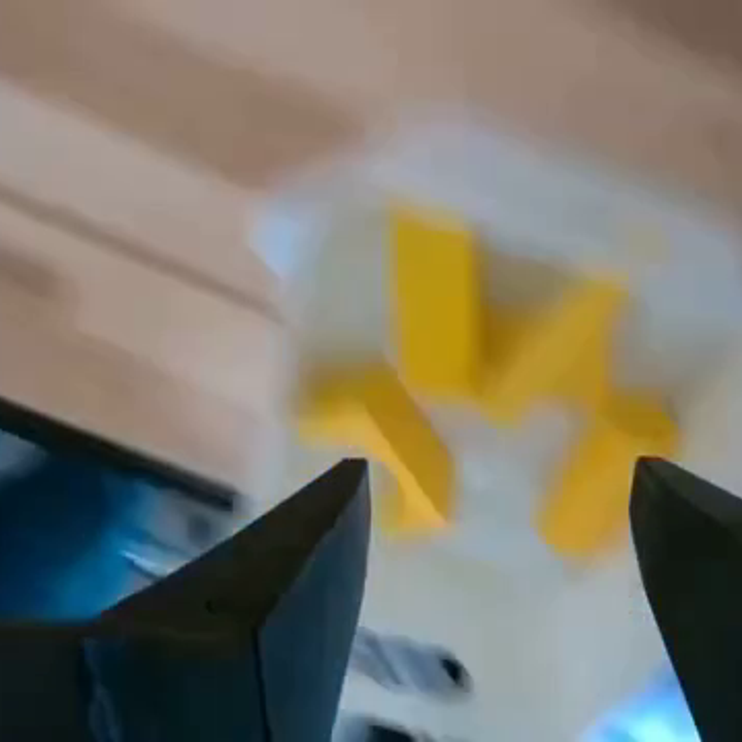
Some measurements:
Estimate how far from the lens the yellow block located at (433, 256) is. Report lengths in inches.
8
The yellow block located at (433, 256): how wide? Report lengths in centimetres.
3
